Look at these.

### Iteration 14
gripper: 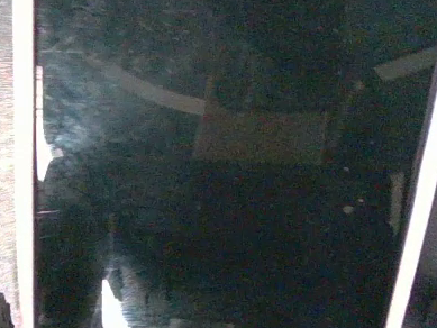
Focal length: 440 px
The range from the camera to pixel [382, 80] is 84 mm.

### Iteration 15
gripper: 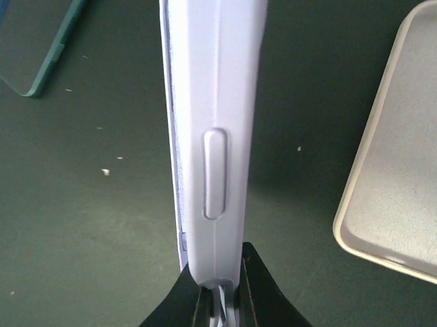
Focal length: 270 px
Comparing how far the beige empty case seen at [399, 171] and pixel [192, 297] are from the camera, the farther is the beige empty case seen at [399, 171].
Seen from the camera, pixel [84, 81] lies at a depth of 226 mm.
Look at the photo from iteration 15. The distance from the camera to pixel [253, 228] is 187 mm.

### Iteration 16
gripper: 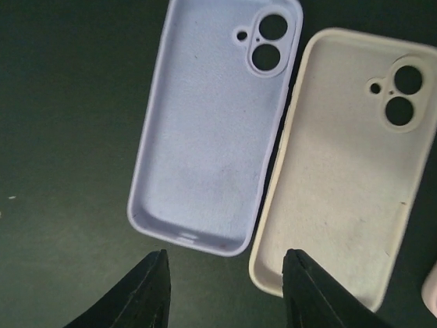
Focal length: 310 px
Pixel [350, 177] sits 172 mm from the camera.
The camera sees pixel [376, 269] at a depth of 172 mm.
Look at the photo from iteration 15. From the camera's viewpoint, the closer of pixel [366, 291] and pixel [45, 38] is pixel [366, 291].
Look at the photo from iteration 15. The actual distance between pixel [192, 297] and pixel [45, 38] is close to 271 mm.
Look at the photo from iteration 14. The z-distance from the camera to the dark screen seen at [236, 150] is 88 mm.
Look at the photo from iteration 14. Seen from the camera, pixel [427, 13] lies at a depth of 81 mm.
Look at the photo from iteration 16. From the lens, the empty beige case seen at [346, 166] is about 172 mm away.
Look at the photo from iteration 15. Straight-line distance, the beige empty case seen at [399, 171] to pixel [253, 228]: 97 mm.
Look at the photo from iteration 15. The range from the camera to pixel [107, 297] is 225 mm.
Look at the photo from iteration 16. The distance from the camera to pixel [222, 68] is 178 mm.
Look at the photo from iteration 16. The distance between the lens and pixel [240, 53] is 176 mm.
